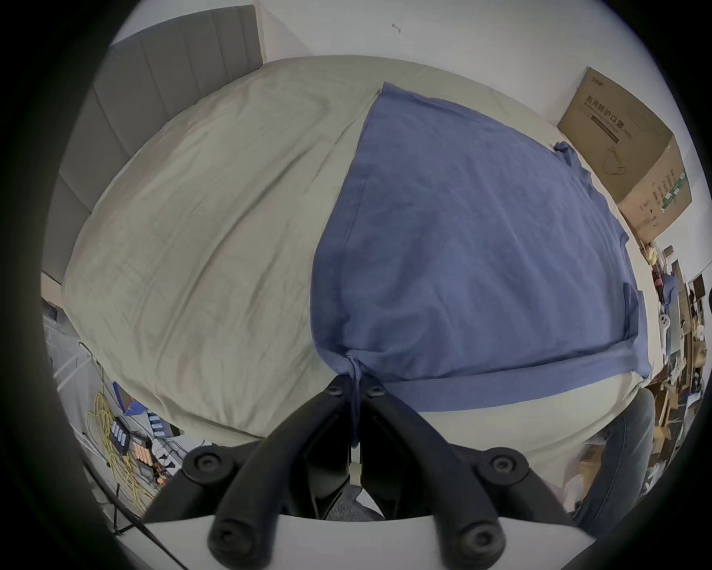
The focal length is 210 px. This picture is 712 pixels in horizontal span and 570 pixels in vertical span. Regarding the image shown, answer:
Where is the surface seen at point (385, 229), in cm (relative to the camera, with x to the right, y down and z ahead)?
(2.3, -4.4, 15.9)

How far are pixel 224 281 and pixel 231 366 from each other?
0.202ft

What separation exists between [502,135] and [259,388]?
470mm

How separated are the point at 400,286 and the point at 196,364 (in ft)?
0.527

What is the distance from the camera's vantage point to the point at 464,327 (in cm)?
13.9

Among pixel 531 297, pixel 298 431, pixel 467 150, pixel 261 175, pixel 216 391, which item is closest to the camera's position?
pixel 298 431

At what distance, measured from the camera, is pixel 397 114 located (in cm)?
23.3

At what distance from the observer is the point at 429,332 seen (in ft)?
0.446

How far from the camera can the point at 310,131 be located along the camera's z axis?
206 mm

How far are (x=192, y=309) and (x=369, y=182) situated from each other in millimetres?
182

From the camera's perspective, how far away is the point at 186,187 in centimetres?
17.3

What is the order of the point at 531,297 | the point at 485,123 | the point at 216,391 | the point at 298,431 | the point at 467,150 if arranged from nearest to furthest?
1. the point at 298,431
2. the point at 216,391
3. the point at 531,297
4. the point at 467,150
5. the point at 485,123

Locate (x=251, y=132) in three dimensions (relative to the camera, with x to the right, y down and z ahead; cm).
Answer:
(-14.2, -20.7, 21.1)

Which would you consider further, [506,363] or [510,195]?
[510,195]

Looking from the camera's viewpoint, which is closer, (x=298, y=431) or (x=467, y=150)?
(x=298, y=431)

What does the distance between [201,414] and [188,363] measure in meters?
0.040

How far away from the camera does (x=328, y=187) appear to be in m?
0.169

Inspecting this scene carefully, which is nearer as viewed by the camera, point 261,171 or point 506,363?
point 506,363

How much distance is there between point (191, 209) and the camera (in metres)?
0.160

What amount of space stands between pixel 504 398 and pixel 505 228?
0.153 m

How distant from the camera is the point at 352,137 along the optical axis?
203 millimetres

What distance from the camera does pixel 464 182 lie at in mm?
183

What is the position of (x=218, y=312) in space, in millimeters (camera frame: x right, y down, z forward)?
(-99, 19, 131)
